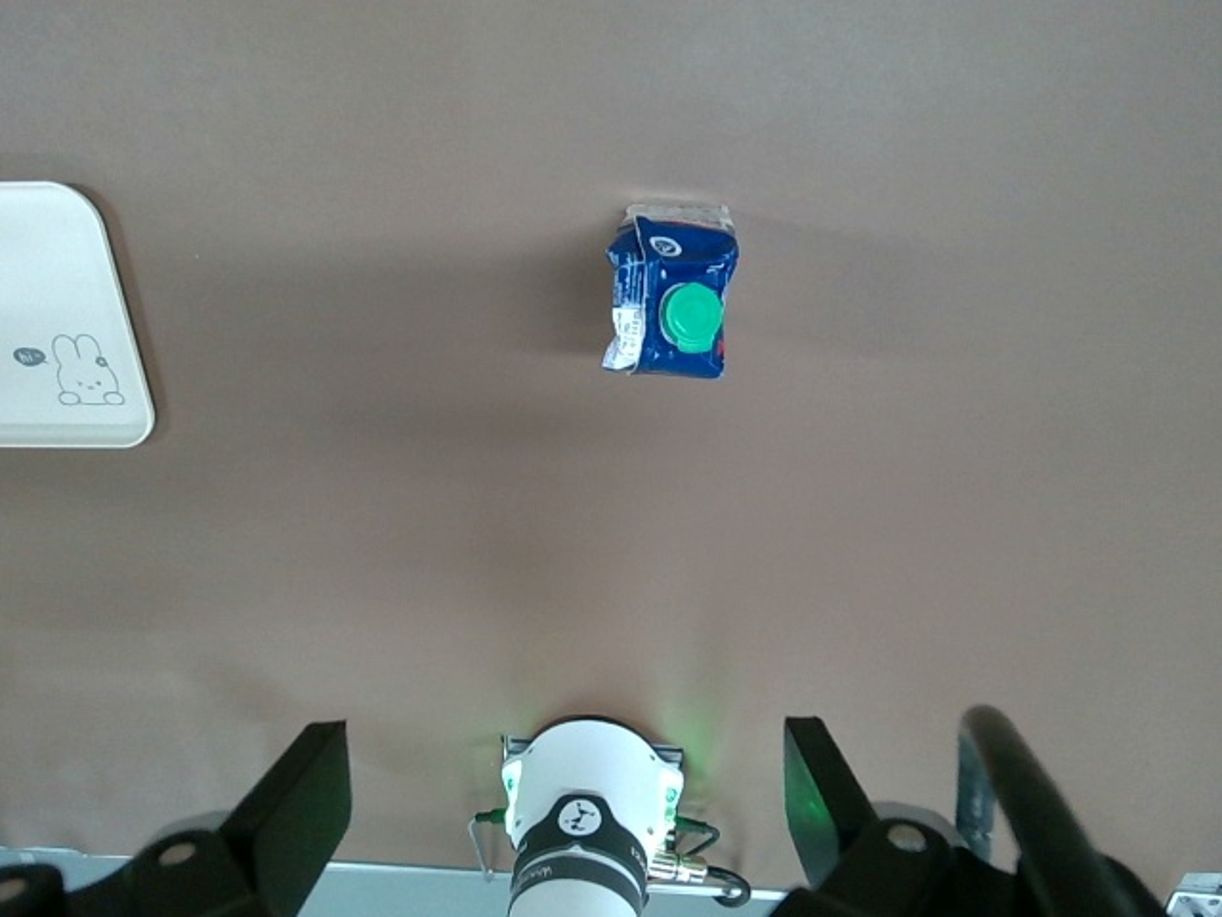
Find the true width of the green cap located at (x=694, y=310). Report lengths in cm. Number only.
3.2
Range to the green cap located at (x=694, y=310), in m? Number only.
0.378
